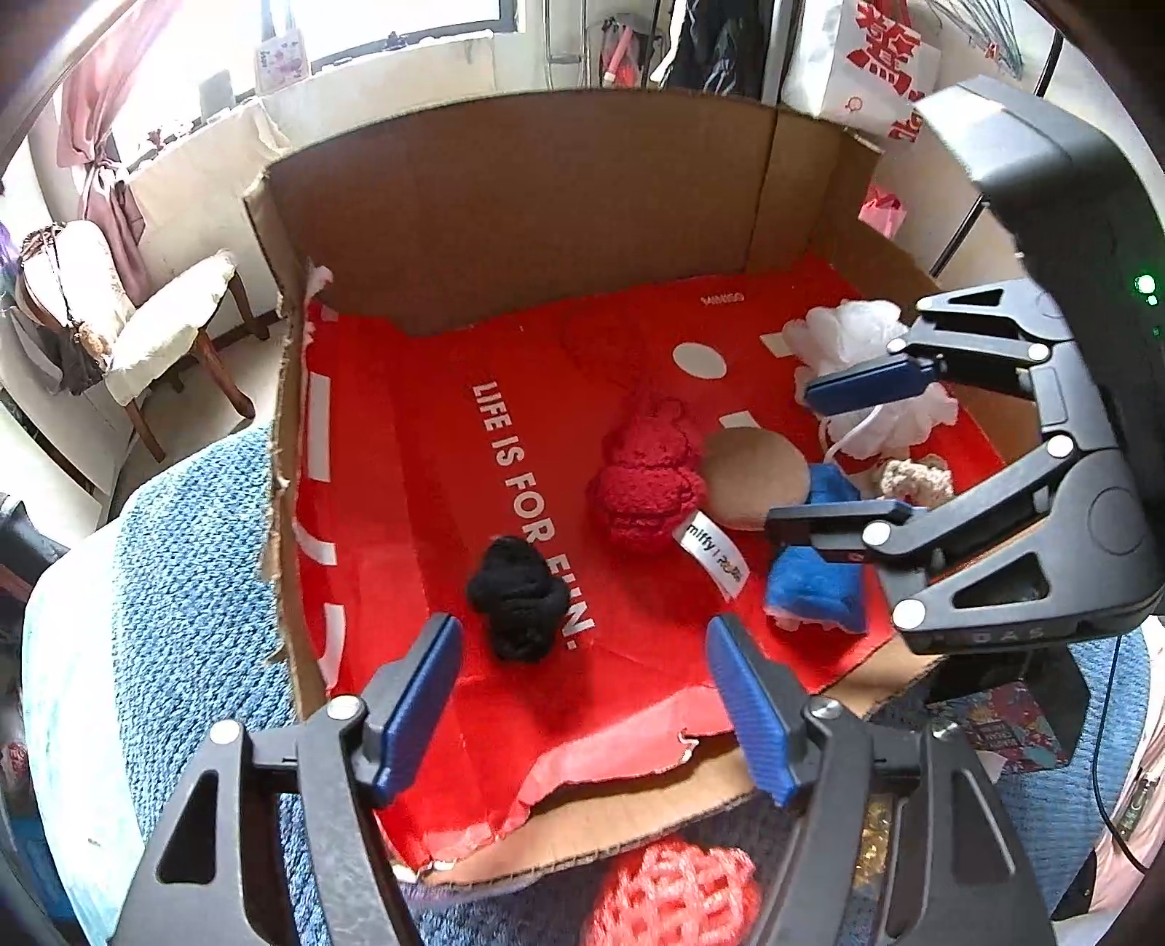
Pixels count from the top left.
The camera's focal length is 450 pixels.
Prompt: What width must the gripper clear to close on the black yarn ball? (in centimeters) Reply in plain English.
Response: About 4 centimeters, judging by the image.

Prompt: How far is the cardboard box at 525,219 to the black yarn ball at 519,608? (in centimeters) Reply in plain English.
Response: Roughly 18 centimeters.

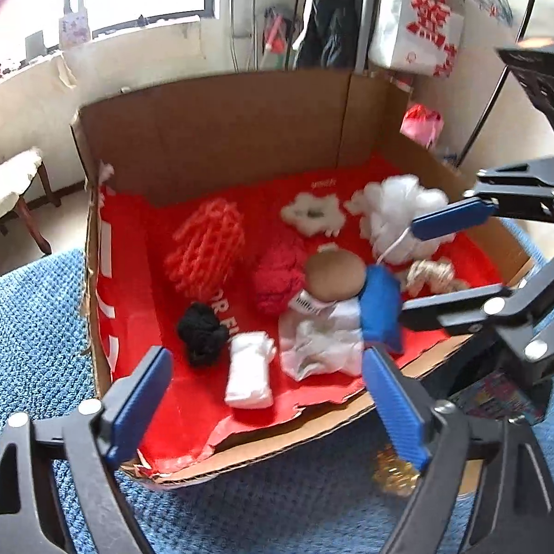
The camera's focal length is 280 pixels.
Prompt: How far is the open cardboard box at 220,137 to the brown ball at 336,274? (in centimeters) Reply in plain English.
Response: Roughly 17 centimeters.

